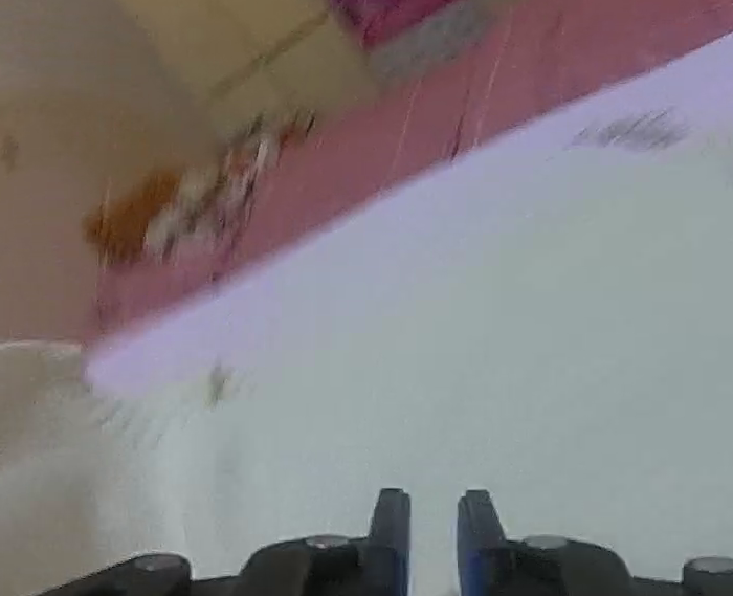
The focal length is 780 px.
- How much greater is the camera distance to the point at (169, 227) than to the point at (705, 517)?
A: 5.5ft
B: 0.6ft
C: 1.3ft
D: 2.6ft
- A
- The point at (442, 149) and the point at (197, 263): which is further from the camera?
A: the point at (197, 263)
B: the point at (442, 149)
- A
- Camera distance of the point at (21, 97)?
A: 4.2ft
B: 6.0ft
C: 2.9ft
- B
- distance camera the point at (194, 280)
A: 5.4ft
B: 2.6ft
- A
